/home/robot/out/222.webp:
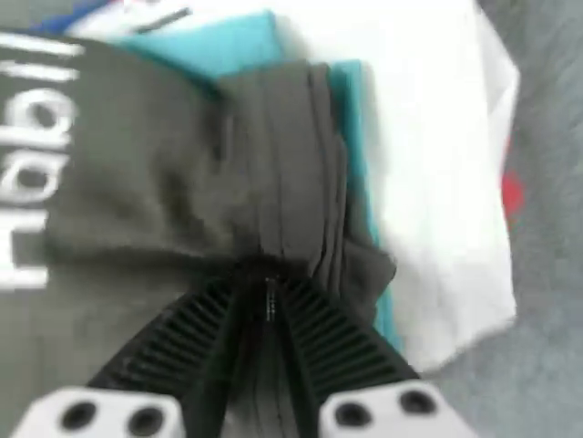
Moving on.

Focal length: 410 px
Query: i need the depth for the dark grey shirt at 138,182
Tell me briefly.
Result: Estimated at 10.8 cm.
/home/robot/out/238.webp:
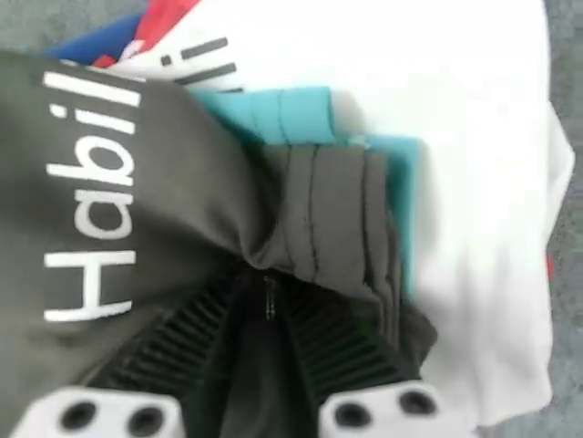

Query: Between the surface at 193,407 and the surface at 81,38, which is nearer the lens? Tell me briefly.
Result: Going with the surface at 193,407.
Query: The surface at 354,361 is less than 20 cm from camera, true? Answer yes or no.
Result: Yes
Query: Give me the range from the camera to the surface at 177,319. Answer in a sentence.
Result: The camera is 9.8 cm from the surface at 177,319.
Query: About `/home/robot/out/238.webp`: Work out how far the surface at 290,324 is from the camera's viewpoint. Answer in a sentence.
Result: I'd say 10.1 cm.
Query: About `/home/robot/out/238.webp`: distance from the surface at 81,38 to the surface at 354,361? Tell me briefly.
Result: Looks like 12.4 cm.
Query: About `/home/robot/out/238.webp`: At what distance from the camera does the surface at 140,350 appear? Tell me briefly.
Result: Maybe 8.9 cm.
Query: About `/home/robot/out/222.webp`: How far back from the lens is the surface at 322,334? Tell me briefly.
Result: 9.6 cm or so.
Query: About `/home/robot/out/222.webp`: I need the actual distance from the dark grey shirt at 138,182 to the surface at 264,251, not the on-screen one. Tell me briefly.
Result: Just about 3.8 cm.
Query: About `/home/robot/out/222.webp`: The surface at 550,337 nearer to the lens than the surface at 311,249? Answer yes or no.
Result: No
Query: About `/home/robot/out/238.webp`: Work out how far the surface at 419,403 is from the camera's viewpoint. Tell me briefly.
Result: Approximately 7.7 cm.
